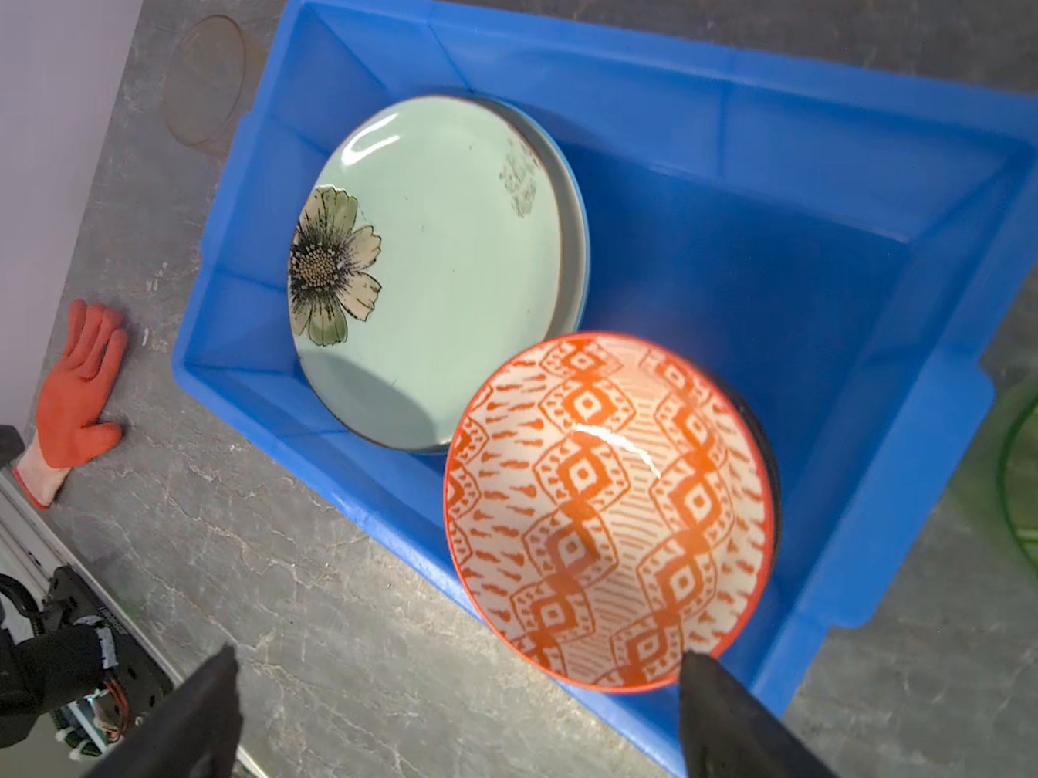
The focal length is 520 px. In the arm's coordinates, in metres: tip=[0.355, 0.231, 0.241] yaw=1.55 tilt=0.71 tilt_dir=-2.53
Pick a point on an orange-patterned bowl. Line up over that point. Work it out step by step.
Orange-patterned bowl: pixel (611, 476)
Where the gripper would land: (604, 539)
Offset right in the picture ≈ 0.003 m
Offset up in the picture ≈ 0.025 m
Picture right, in the arm's axes = (cos(yaw), sin(yaw)) = (cos(1.55), sin(1.55)) = (0.021, 1.000)
Picture up, in the arm's axes = (-sin(yaw), cos(yaw)) = (-1.000, 0.021)
Move = offset right × picture right + offset up × picture up = 0.003 × (0.021, 1.000) + 0.025 × (-1.000, 0.021) = (-0.025, 0.004) m
Goal = tip + move = (0.355, 0.231) + (-0.025, 0.004) = (0.330, 0.235) m
Distance to move = √((-0.025)² + 0.004²) = 0.025 m
Lined up to begin with (within 0.02 m)? 0.025 ≥ 0.02, so no
